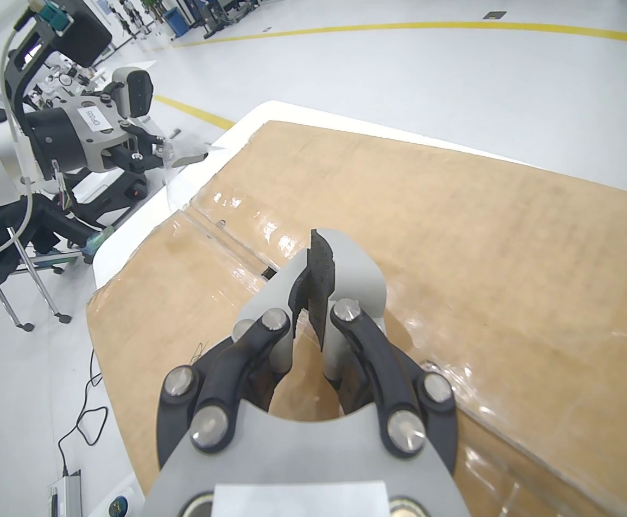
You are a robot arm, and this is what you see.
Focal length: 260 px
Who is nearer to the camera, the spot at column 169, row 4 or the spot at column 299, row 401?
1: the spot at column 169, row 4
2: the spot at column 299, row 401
2
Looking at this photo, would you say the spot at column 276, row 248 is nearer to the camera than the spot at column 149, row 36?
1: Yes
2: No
1
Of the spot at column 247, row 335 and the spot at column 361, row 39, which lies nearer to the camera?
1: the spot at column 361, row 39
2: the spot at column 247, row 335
2
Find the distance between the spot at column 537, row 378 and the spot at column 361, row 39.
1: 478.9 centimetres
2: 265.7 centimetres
2
